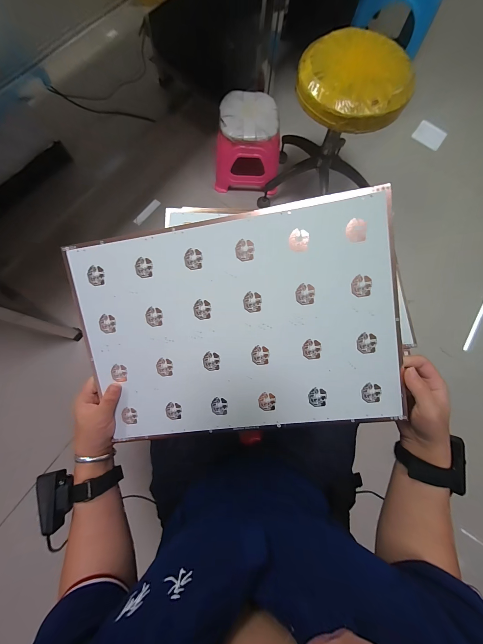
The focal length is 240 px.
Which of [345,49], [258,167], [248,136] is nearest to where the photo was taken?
[345,49]

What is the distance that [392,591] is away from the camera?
0.654 feet

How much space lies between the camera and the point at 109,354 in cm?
34.6

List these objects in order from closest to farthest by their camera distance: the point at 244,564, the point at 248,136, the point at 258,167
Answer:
the point at 244,564 → the point at 248,136 → the point at 258,167

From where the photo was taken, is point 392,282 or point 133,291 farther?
point 133,291

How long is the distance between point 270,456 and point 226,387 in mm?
233

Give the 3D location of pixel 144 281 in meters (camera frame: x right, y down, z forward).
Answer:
(-0.134, -0.056, 0.328)

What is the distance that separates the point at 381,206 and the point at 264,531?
40.1 centimetres

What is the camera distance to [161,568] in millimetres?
241

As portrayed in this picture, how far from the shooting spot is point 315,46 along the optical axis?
0.656 m

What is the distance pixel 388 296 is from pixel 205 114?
1232mm

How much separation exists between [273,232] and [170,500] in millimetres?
496

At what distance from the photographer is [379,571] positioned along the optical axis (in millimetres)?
218

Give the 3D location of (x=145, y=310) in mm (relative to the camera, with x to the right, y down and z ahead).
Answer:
(-134, -16, 333)

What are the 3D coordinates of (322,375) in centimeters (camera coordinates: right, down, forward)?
(10.9, 7.2, 32.2)

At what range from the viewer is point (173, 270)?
32.3 centimetres

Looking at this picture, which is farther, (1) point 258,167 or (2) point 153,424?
(1) point 258,167

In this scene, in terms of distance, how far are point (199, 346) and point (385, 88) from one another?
0.824 metres

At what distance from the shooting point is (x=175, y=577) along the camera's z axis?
223mm

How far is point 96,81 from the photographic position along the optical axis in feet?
3.283

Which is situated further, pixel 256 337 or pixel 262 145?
pixel 262 145

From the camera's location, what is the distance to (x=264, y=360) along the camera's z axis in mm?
330

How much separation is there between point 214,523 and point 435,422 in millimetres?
294
